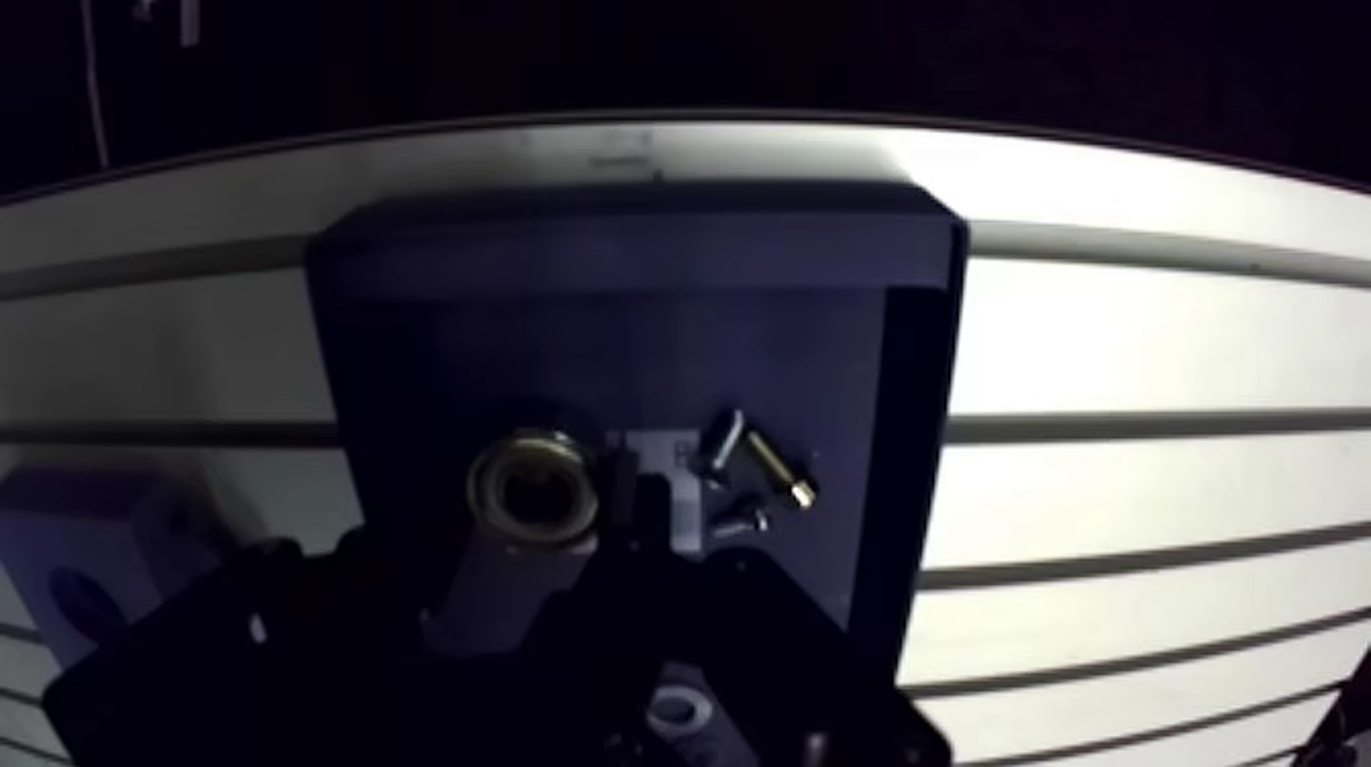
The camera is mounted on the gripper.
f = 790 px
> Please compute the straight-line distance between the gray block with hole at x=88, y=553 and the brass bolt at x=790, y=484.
I'd say 0.201 meters.
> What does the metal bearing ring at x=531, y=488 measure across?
Somewhere near 0.030 meters.
